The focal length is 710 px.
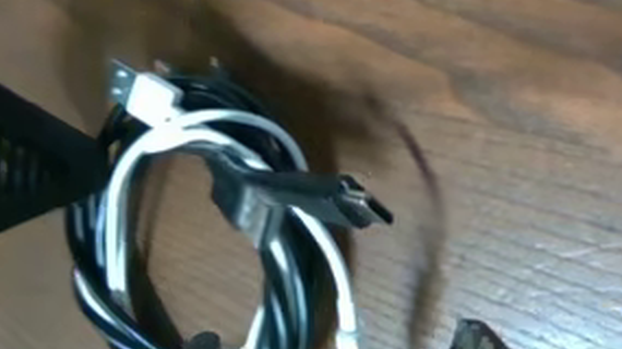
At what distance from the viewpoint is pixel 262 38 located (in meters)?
0.23

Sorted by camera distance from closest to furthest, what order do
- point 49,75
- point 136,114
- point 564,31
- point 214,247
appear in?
point 564,31, point 136,114, point 214,247, point 49,75

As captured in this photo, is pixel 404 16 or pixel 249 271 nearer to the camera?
pixel 404 16

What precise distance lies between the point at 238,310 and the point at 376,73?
0.09m

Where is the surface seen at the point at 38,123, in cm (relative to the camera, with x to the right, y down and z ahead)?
(-8.1, -1.5, 21.0)

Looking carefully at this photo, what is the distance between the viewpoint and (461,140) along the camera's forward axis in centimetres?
18.4

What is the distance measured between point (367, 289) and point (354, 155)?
0.04 metres

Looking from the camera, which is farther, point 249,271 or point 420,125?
point 249,271

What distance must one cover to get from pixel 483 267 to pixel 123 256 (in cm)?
13.0

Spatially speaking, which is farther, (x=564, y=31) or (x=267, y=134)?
(x=267, y=134)

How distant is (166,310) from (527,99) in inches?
5.76

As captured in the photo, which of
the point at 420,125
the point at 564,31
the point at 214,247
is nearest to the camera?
the point at 564,31

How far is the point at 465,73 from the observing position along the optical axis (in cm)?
18.3

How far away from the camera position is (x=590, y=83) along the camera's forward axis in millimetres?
165

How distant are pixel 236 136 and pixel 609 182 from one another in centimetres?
10.1

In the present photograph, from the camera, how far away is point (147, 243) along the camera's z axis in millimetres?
259

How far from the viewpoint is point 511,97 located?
176 mm

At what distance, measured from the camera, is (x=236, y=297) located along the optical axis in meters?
0.23

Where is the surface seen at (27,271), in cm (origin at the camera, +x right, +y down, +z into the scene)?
(-12.2, 4.1, 30.7)

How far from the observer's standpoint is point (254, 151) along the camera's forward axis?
0.20m

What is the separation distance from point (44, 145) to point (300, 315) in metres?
0.09

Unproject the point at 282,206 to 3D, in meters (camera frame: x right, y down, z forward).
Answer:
(-0.007, 0.008, 0.188)

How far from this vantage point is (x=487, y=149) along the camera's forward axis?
180mm
